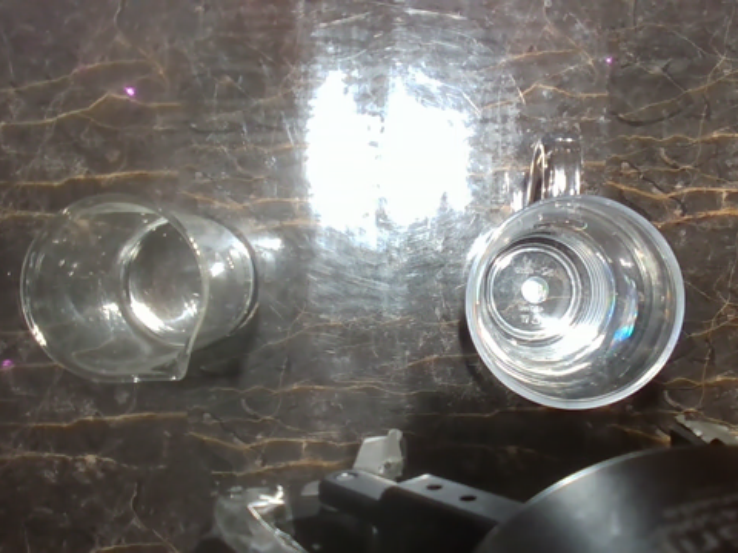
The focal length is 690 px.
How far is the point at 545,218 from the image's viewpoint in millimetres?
324

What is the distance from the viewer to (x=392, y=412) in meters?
0.425

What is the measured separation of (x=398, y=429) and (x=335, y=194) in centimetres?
14.9

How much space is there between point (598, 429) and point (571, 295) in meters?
0.088

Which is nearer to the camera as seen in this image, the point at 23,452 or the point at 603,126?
the point at 603,126

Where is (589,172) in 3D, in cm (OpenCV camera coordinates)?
(13.3, -6.3, 41.4)

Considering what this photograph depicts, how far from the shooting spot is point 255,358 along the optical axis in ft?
1.413

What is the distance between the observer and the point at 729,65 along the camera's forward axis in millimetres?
407

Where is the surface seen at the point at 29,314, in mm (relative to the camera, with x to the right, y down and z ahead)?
(-150, 17, 322)

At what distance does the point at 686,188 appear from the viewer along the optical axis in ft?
1.346

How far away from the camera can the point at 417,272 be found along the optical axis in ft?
1.387

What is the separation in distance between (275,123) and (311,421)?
18.3 centimetres

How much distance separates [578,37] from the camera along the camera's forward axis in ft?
1.354

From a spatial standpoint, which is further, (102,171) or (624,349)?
(102,171)

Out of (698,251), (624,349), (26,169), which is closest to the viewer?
(624,349)

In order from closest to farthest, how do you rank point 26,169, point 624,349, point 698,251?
point 624,349 < point 698,251 < point 26,169

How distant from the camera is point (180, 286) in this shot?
1.413ft

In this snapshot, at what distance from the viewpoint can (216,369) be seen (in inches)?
17.03

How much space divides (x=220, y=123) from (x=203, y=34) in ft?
0.177

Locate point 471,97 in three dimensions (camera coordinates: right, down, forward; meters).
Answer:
(0.062, -0.108, 0.418)

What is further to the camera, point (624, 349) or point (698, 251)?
point (698, 251)

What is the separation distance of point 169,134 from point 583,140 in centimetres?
25.0

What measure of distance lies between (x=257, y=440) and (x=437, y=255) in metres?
0.158
